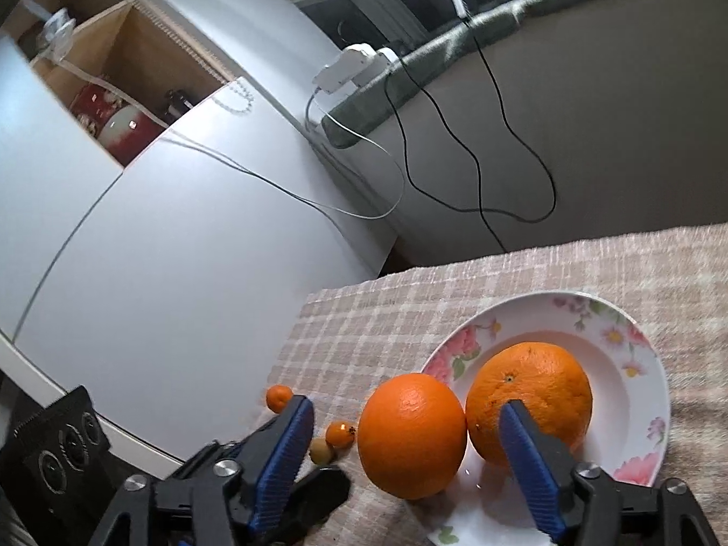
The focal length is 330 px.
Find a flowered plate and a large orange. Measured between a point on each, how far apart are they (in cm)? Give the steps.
Flowered plate: pixel (481, 520), depth ≈ 16.7 cm
Large orange: pixel (412, 433), depth ≈ 16.0 cm
Gap in the image plane ≈ 7.5 cm
Depth gap = 16.7 − 16.0 = 0.7 cm
Straight-line distance = √(gap in the image plane² + depth gap²) = √(7.5² + 0.7²) = 7.5 cm
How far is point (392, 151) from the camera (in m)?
0.544
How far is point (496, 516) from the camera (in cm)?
16.6
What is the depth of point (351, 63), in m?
0.439
